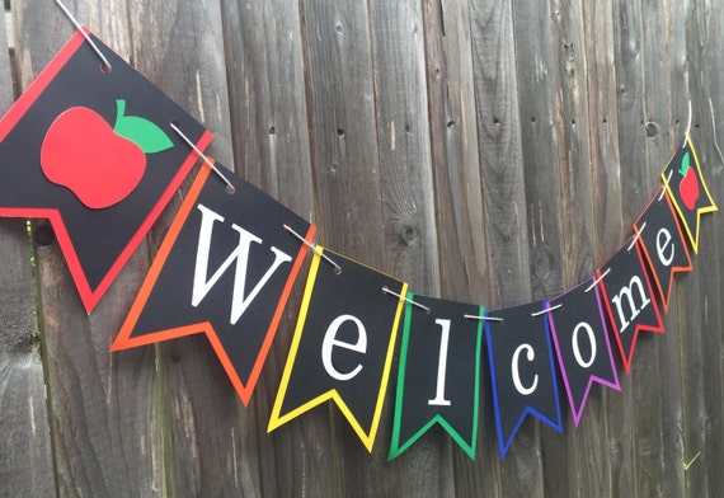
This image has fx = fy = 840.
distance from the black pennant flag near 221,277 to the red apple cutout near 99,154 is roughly fourteen centimetres
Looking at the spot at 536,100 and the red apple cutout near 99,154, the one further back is the spot at 536,100.
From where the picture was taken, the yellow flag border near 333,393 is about seventy-four centimetres away.
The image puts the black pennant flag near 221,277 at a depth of sixty-eight centimetres.
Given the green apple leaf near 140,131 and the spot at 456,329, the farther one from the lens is the spot at 456,329.
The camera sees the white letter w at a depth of sixty-nine centimetres.
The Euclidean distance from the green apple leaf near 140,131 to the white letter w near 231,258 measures twelve centimetres.
